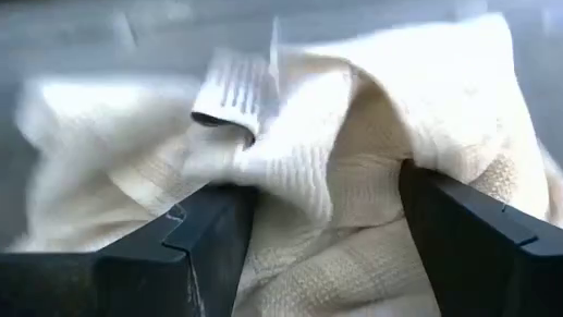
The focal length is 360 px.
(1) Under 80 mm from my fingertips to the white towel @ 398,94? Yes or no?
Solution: yes
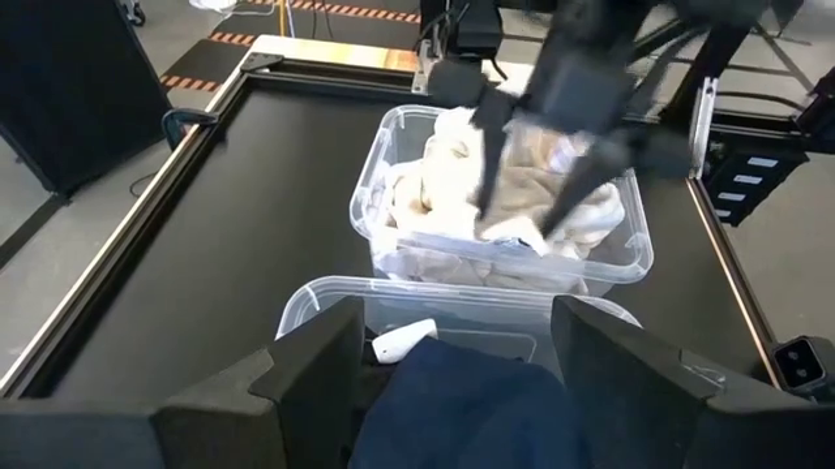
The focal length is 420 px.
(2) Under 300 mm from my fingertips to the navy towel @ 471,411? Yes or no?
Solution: yes
